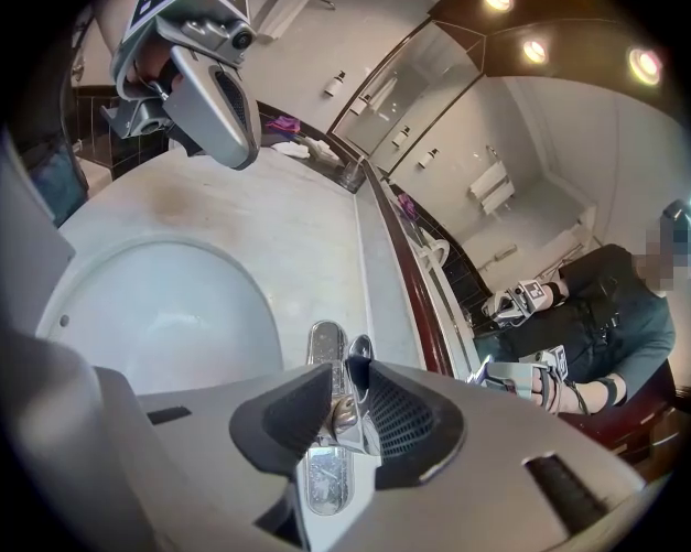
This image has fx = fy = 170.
(1) the faucet handle at pixel (348, 410) further than 7 centimeters from cam
Write 1 for yes and 0 for no.
Solution: 1
(2) Measured from the camera, is point (485, 162) farther than point (322, 341)? Write 1 for yes and 0 for no.
Solution: 1
(3) Given point (424, 180) and point (485, 257), return the one farther from the camera.
Solution: point (485, 257)
(4) Point (429, 365) vs point (351, 213): is the first one farther from the camera? Write 1 for yes and 0 for no.
Solution: 0
